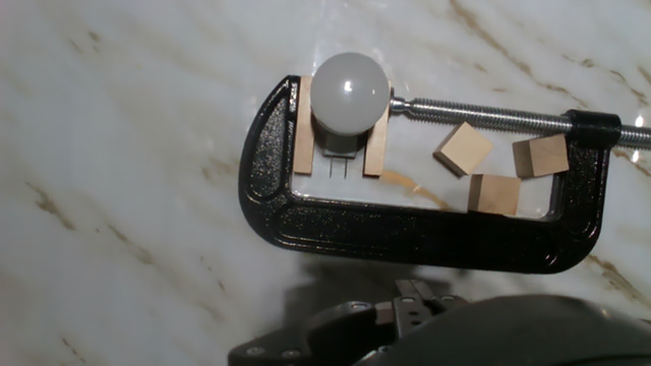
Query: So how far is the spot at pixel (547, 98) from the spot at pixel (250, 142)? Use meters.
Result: 0.25 meters
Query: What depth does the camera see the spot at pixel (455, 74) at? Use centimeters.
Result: 38 centimeters
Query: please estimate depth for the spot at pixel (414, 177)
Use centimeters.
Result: 39 centimeters
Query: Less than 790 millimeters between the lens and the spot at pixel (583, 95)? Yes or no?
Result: yes
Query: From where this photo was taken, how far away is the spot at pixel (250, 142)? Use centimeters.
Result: 36 centimeters
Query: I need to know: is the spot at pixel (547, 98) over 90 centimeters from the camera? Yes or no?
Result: no
